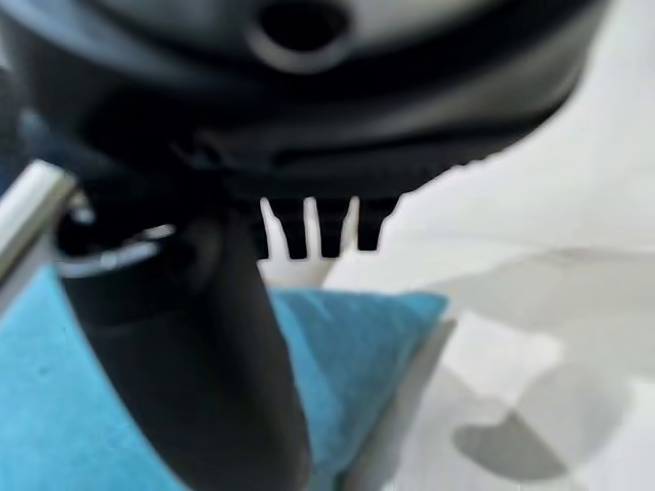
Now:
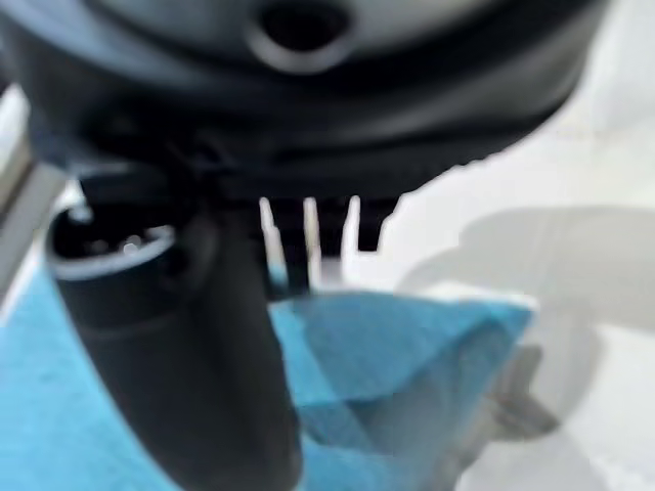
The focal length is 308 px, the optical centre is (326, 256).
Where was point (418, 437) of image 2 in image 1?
out of view
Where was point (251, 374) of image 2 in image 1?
on the gripper
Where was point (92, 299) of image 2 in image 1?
on the gripper
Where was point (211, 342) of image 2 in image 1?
on the gripper
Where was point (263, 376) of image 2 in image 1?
on the gripper
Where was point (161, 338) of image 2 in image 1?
on the gripper
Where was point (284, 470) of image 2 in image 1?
on the gripper
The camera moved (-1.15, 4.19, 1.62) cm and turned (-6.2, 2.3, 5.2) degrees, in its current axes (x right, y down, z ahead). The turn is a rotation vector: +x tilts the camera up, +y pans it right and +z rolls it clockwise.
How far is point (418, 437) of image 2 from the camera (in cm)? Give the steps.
In image 1: out of view, so can't triangulate
Depth ~ 12.7 cm
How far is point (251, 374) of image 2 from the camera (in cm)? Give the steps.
In image 1: it moves with the camera, so can't triangulate
Depth ~ 6.8 cm
